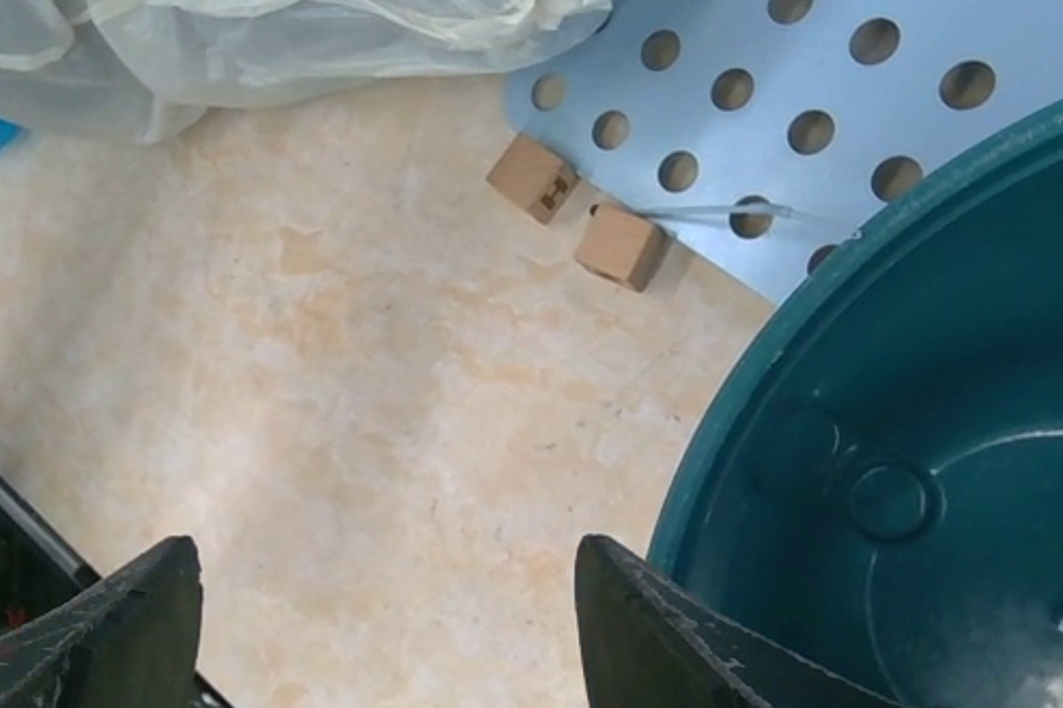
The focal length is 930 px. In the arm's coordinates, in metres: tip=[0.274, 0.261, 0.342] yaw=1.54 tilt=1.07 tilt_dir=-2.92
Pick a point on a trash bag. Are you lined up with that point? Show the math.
Trash bag: pixel (97, 18)
Going straight down, the gripper lands at: (677, 560)
Offset right in the image ≈ -0.231 m
Offset up in the image ≈ 0.247 m
Image right, in the arm's axes = (cos(yaw), sin(yaw)) = (cos(1.54), sin(1.54)) = (0.031, 1.000)
Image up, in the arm's axes = (-sin(yaw), cos(yaw)) = (-1.000, 0.031)
Move = offset right × image right + offset up × image up = -0.231 × (0.031, 1.000) + 0.247 × (-1.000, 0.031) = (-0.254, -0.223) m
Goal = tip + move = (0.274, 0.261) + (-0.254, -0.223) = (0.020, 0.038) m
Distance to move = √((-0.254)² + (-0.223)²) = 0.338 m
Lined up (within 0.02 m)? 0.338 ≥ 0.02, so no
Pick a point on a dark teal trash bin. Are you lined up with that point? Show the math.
Dark teal trash bin: pixel (997, 502)
Going straight down, the gripper lands at: (677, 560)
Offset right in the image ≈ 0.133 m
Offset up in the image ≈ 0.025 m
Image right, in the arm's axes = (cos(yaw), sin(yaw)) = (cos(1.54), sin(1.54)) = (0.031, 1.000)
Image up, in the arm's axes = (-sin(yaw), cos(yaw)) = (-1.000, 0.031)
Move = offset right × image right + offset up × image up = 0.133 × (0.031, 1.000) + 0.025 × (-1.000, 0.031) = (-0.021, 0.134) m
Goal = tip + move = (0.274, 0.261) + (-0.021, 0.134) = (0.253, 0.395) m
Distance to move = √((-0.021)² + 0.134²) = 0.136 m
Lined up (within 0.02 m)? 0.136 ≥ 0.02, so no
